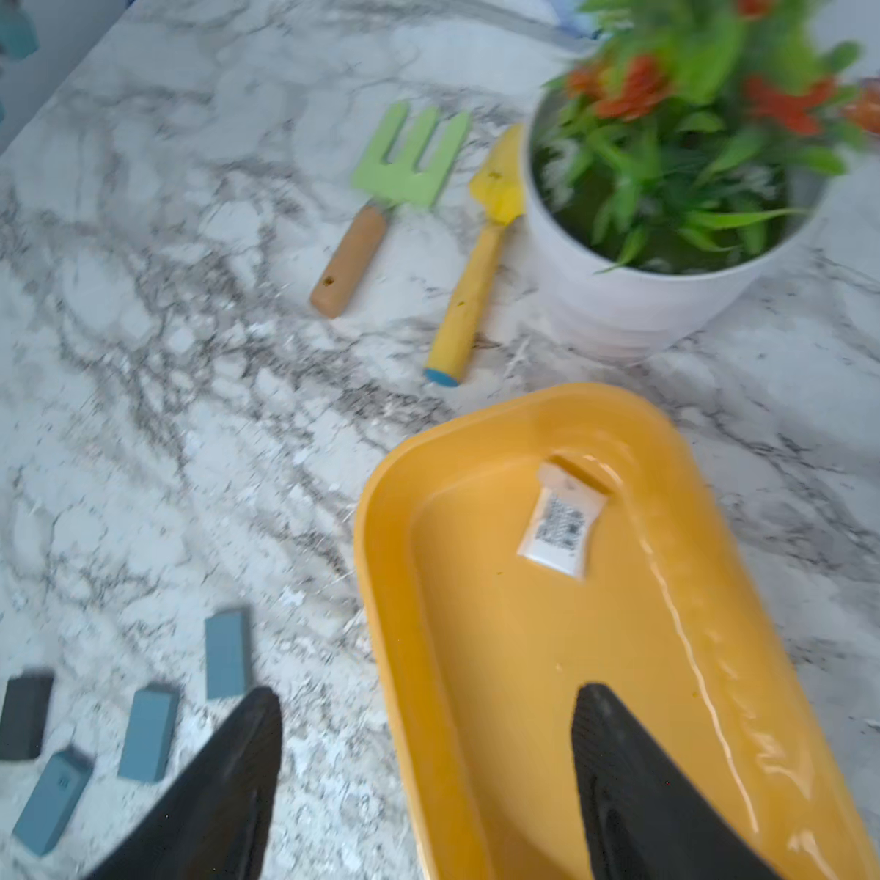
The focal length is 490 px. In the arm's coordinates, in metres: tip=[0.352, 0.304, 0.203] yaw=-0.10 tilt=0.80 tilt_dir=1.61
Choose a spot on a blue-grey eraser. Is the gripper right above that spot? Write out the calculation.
Blue-grey eraser: at (153, 704)
Where the gripper would land: (464, 652)
Gap right in the picture ≈ -0.185 m
Gap up in the picture ≈ -0.031 m
Picture right, in the arm's axes = (cos(yaw), sin(yaw)) = (cos(-0.10), sin(-0.10)) = (0.995, -0.100)
Picture up, in the arm's axes = (-sin(yaw), cos(yaw)) = (0.100, 0.995)
Move = gap right * picture right + gap up * picture up = -0.185 * (0.995, -0.100) + (-0.031) * (0.100, 0.995) = (-0.187, -0.012) m
Target = tip + move = (0.352, 0.304) + (-0.187, -0.012) = (0.165, 0.292) m
Length of the move = sqrt((-0.187)^2 + (-0.012)^2) = 0.187 m
Lined up (within 0.02 m)? 0.187 >= 0.02, so no
